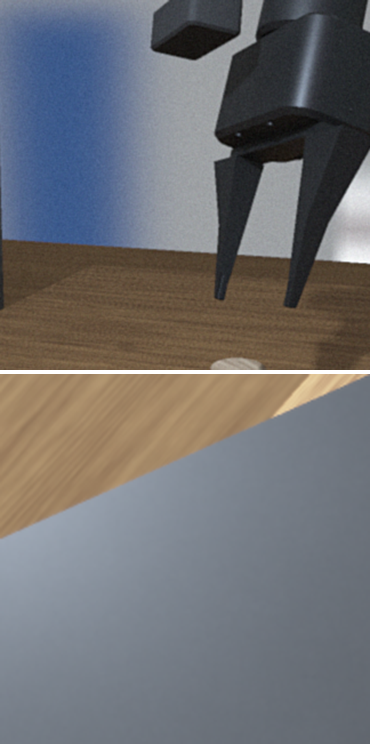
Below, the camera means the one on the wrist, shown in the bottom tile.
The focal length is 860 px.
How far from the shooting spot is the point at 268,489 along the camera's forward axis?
30.8 centimetres

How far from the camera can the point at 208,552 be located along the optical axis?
305 millimetres

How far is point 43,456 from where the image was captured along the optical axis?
116.4 cm

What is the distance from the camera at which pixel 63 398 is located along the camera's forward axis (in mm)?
1177

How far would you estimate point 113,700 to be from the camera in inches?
11.73

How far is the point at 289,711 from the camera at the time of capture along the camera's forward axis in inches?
11.53
